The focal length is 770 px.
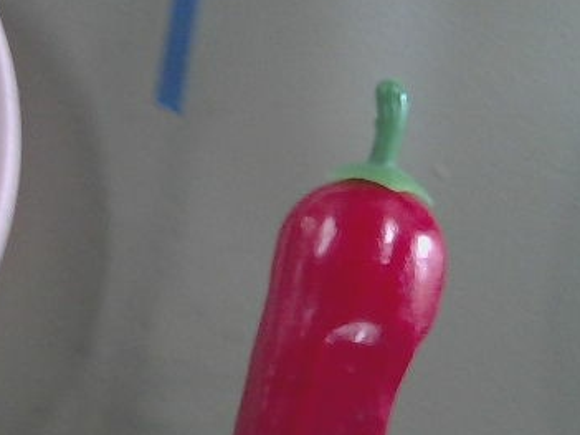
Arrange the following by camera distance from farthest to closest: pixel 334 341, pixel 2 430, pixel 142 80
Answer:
pixel 142 80
pixel 2 430
pixel 334 341

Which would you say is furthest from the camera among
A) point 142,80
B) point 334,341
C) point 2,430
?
point 142,80

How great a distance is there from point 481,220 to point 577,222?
3.3 cm

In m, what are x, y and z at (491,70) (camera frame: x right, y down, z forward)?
(0.071, -0.052, 0.286)

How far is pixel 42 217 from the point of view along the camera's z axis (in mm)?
267

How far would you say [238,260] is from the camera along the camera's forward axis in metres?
0.268

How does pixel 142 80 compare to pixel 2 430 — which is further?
pixel 142 80

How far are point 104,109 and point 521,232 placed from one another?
0.153m

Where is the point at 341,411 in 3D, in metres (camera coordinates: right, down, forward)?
(0.009, 0.034, 0.133)

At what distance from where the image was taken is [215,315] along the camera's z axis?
264 millimetres

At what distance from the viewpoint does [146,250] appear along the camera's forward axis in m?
0.266

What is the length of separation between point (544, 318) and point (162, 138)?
0.481 ft

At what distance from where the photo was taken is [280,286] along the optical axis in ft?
0.457

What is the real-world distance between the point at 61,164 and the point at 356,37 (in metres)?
0.116

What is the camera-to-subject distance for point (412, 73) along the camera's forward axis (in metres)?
0.285

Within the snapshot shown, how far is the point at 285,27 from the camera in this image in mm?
286

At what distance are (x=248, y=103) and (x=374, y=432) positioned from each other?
0.168 m

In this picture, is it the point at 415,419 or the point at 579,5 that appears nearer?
the point at 415,419

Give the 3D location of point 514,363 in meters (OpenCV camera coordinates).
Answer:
(0.076, 0.050, 0.267)

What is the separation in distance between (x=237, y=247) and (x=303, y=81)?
6.5 centimetres

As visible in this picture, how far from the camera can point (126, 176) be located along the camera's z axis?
10.65 inches

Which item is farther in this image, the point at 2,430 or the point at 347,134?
the point at 347,134

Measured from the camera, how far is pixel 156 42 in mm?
282
